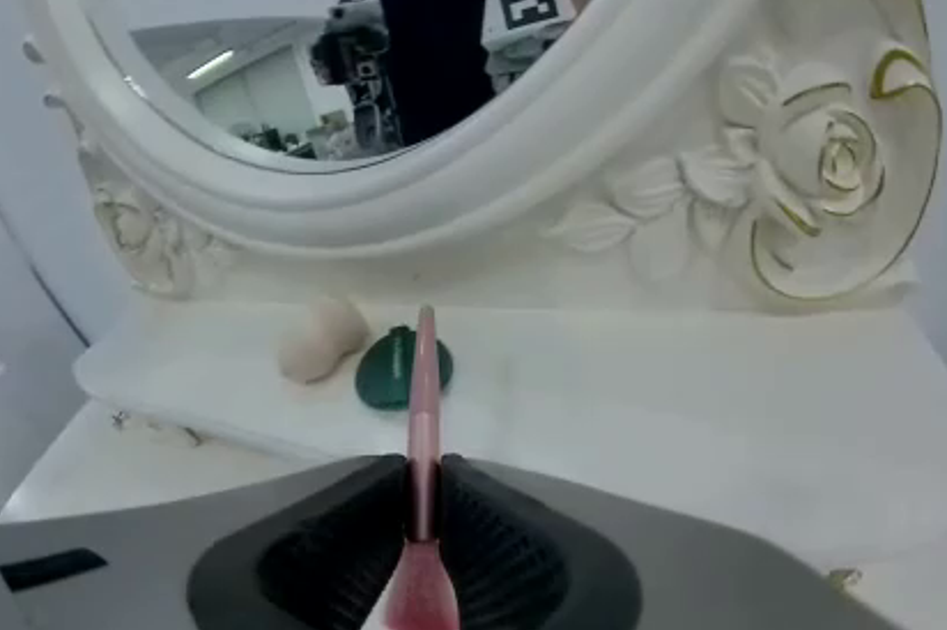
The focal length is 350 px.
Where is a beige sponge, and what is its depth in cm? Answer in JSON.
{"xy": [325, 336], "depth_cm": 19.1}
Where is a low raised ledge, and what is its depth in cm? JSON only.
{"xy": [718, 408], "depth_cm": 12.6}
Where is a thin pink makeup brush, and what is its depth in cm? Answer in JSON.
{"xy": [419, 394], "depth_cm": 12.7}
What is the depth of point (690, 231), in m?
0.15
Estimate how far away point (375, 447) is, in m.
0.16
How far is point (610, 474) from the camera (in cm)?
12.0
